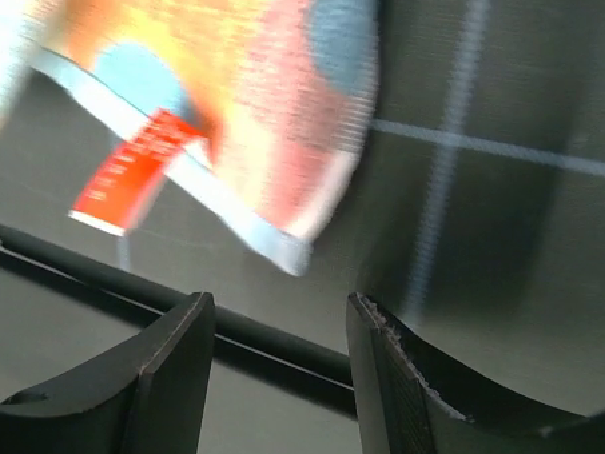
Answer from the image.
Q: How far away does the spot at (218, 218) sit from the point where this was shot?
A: 16.5 centimetres
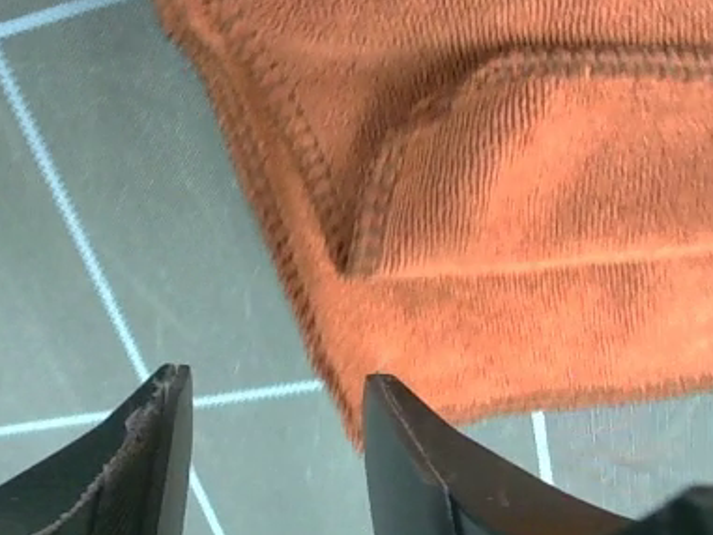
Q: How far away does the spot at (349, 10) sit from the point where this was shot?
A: 13.3 centimetres
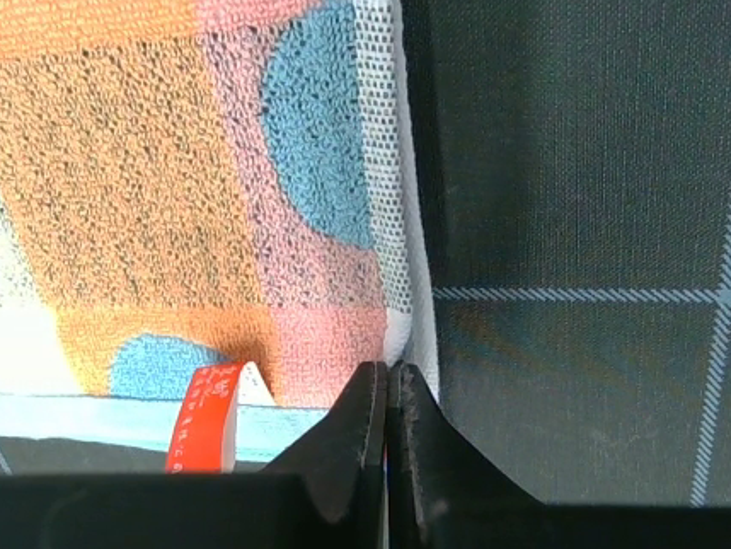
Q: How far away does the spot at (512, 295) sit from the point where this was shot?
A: 14.1 centimetres
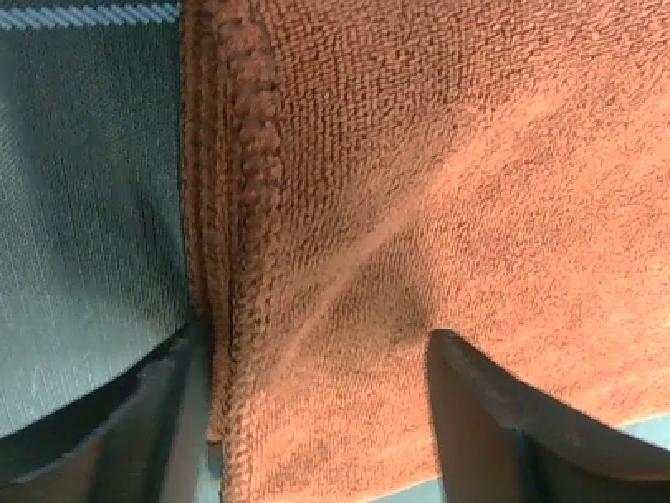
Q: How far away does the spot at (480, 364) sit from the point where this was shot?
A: 11.3 centimetres
